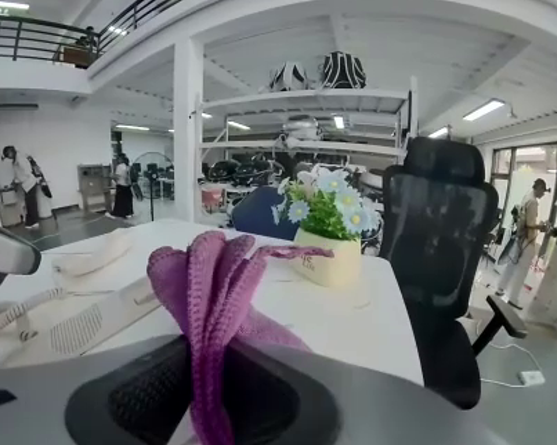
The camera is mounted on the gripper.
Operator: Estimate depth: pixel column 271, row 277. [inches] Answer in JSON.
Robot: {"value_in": 14.1}
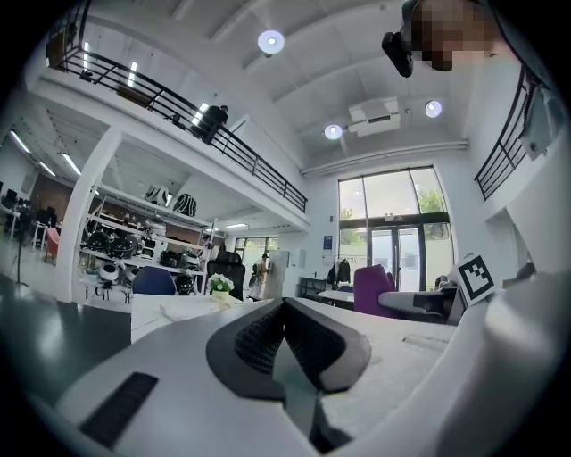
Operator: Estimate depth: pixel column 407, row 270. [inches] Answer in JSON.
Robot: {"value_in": 115.7}
